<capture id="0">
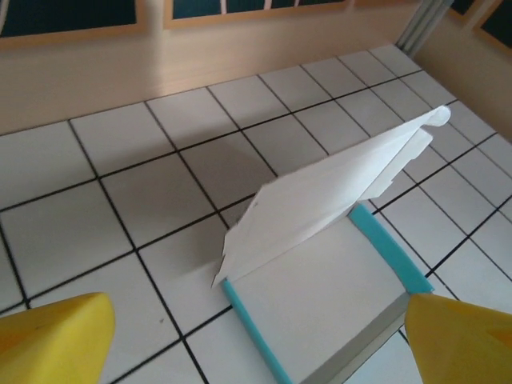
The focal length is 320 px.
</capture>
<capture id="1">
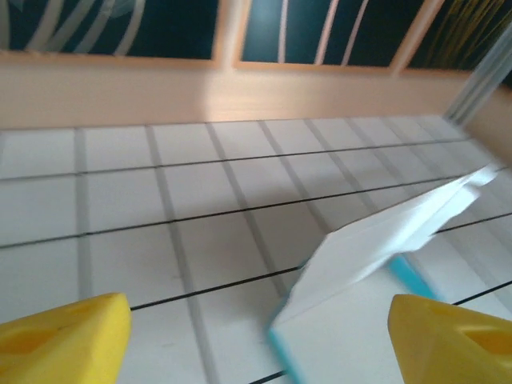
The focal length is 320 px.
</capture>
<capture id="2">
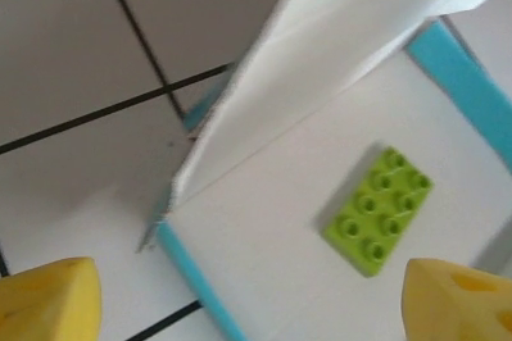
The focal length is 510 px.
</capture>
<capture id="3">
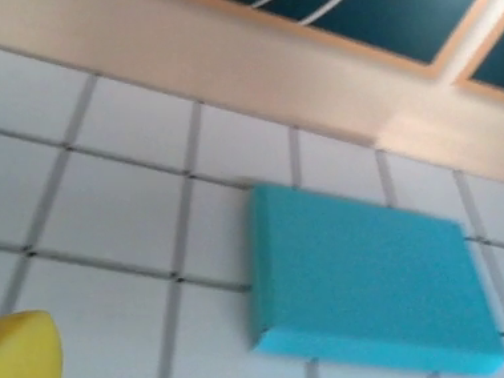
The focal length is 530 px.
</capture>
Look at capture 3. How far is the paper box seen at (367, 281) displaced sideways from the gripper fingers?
2.4 inches right, more or less.
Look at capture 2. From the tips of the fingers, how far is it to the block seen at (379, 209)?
Around 7.0 inches to the block seen at (379, 209).
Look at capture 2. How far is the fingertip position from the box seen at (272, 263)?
6.0 inches.
